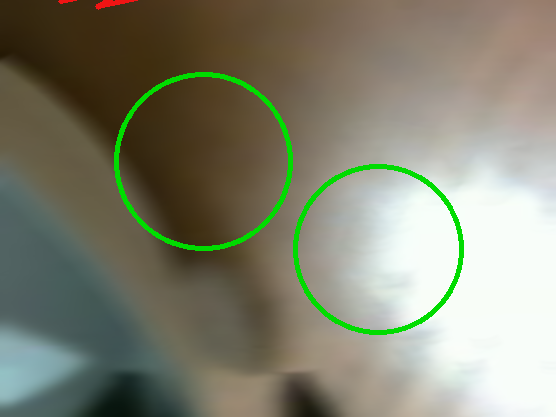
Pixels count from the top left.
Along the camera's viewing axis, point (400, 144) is 0.089 metres out.
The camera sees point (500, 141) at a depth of 0.090 metres.
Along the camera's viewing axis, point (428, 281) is 0.099 metres out.
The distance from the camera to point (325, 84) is 0.085 metres.
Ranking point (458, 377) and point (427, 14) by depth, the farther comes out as point (458, 377).
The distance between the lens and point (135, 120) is 0.085 metres.
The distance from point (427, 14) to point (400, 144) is 0.019 metres.
